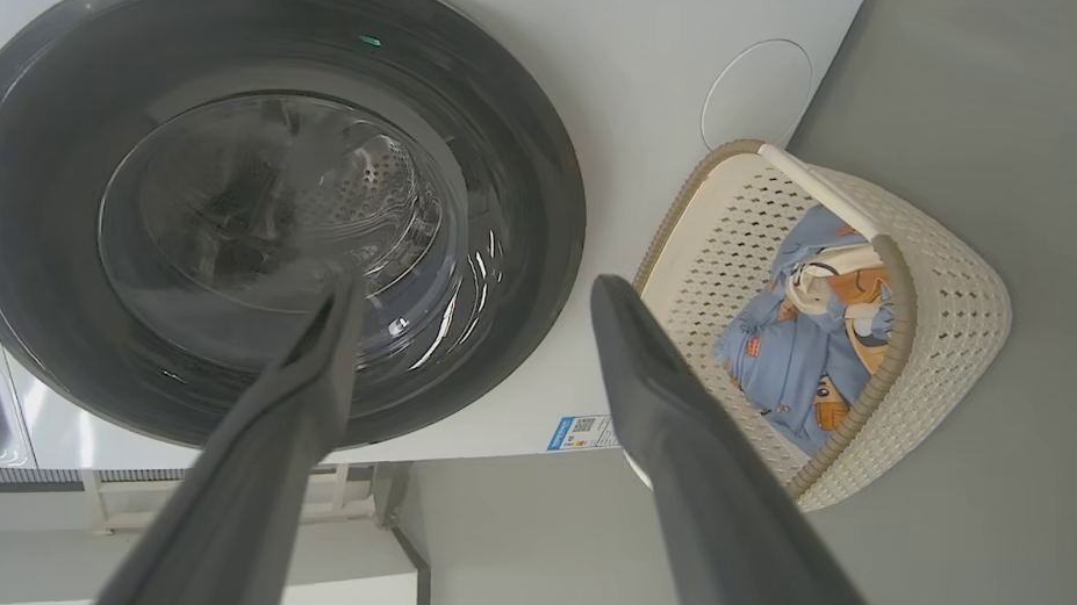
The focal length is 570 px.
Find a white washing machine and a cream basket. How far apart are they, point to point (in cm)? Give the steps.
White washing machine: pixel (187, 63), depth ≈ 35.8 cm
Cream basket: pixel (749, 191), depth ≈ 49.6 cm
Offset across the image ≈ 42.9 cm
Depth offset = 49.6 − 35.8 = 13.8 cm
Straight-line distance = √(offset across the image² + depth offset²) = √(42.9² + 13.8²) = 45.1 cm
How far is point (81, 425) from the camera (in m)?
0.56
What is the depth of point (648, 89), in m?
0.47
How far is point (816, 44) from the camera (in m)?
0.48
